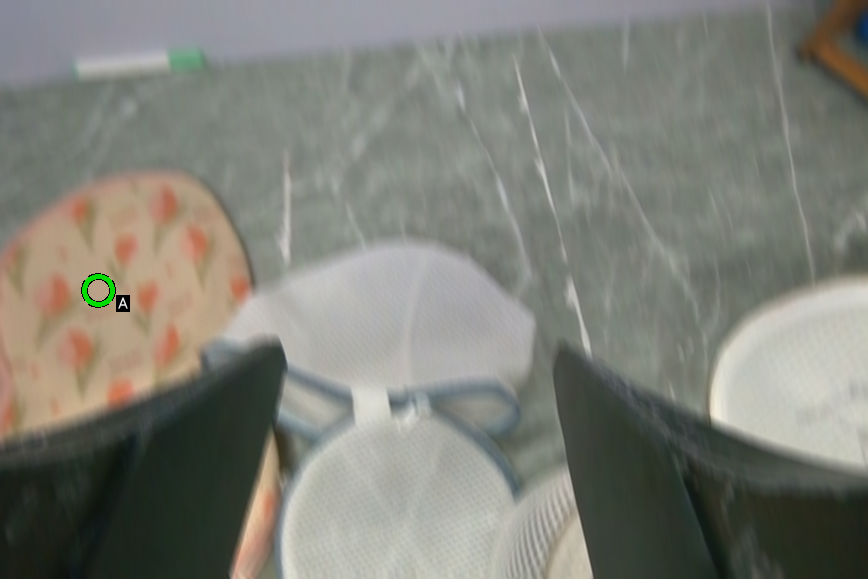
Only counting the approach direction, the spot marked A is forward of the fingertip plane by 0.165 m.
